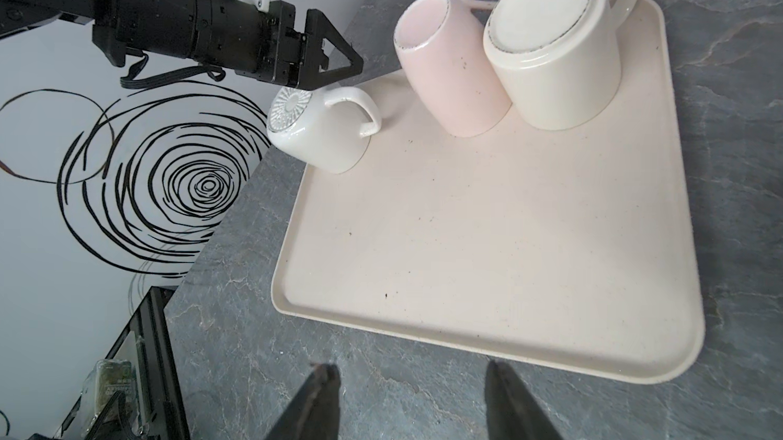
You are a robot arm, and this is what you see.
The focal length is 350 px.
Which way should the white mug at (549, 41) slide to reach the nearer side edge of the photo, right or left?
Right
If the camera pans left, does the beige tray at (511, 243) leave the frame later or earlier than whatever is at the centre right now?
Earlier
